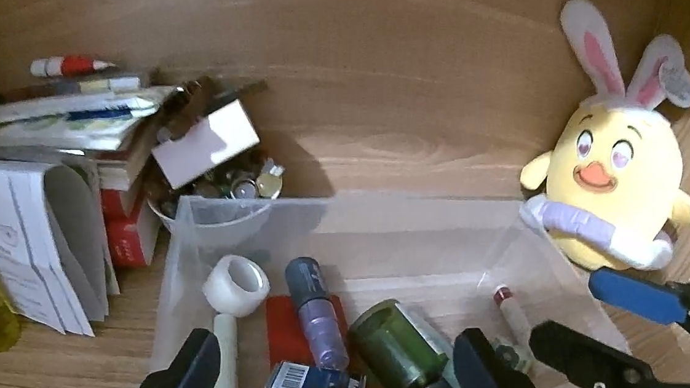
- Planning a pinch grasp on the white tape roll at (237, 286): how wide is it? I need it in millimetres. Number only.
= 37
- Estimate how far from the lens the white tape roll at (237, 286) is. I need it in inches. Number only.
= 9.0
